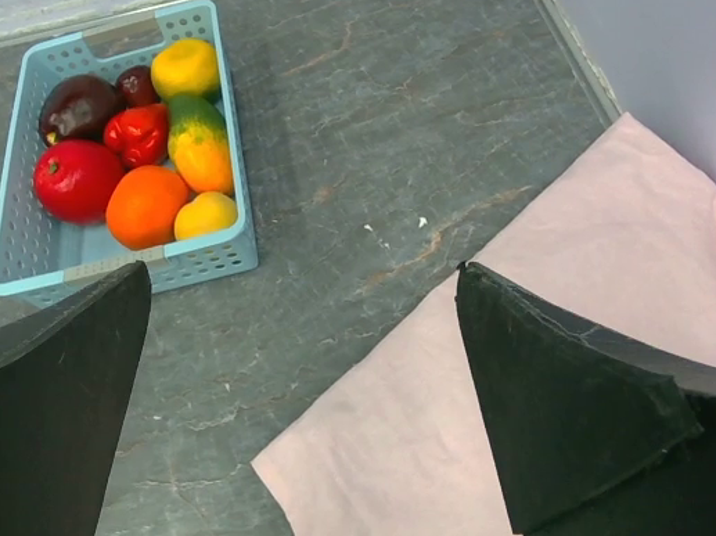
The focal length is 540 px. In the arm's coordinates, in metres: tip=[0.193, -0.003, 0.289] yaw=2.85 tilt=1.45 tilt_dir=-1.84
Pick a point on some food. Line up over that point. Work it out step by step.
Food: at (148, 144)
Spot straight below the gripper: (375, 433)
Offset right in the image ≈ -0.196 m
Offset up in the image ≈ 0.261 m
Image right, in the arm's axes = (cos(yaw), sin(yaw)) = (cos(2.85), sin(2.85)) = (-0.958, 0.287)
Image up, in the arm's axes = (-sin(yaw), cos(yaw)) = (-0.287, -0.958)
Move = offset right × image right + offset up × image up = -0.196 × (-0.958, 0.287) + 0.261 × (-0.287, -0.958) = (0.113, -0.306) m
New position = tip + move = (0.193, -0.003) + (0.113, -0.306) = (0.306, -0.309) m
Length of the move = √(0.113² + (-0.306)²) = 0.326 m
Already lined up (within 0.02 m)? 0.326 ≥ 0.02, so no
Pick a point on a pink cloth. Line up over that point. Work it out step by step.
Pink cloth: at (623, 255)
Spot straight below the gripper: (375, 433)
Offset right in the image ≈ 0.195 m
Offset up in the image ≈ 0.120 m
Image right, in the arm's axes = (cos(yaw), sin(yaw)) = (cos(2.85), sin(2.85)) = (-0.958, 0.287)
Image up, in the arm's axes = (-sin(yaw), cos(yaw)) = (-0.287, -0.958)
Move = offset right × image right + offset up × image up = 0.195 × (-0.958, 0.287) + 0.120 × (-0.287, -0.958) = (-0.221, -0.059) m
New position = tip + move = (0.193, -0.003) + (-0.221, -0.059) = (-0.028, -0.062) m
Length of the move = √((-0.221)² + (-0.059)²) = 0.229 m
Already lined up (within 0.02 m)? 0.229 ≥ 0.02, so no
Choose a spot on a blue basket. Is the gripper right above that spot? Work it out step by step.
Blue basket: at (17, 248)
Spot straight below the gripper: (375, 433)
Offset right in the image ≈ -0.289 m
Offset up in the image ≈ 0.148 m
Image right, in the arm's axes = (cos(yaw), sin(yaw)) = (cos(2.85), sin(2.85)) = (-0.958, 0.287)
Image up, in the arm's axes = (-sin(yaw), cos(yaw)) = (-0.287, -0.958)
Move = offset right × image right + offset up × image up = -0.289 × (-0.958, 0.287) + 0.148 × (-0.287, -0.958) = (0.234, -0.225) m
New position = tip + move = (0.193, -0.003) + (0.234, -0.225) = (0.427, -0.228) m
Length of the move = √(0.234² + (-0.225)²) = 0.325 m
Lined up (within 0.02 m)? 0.325 ≥ 0.02, so no
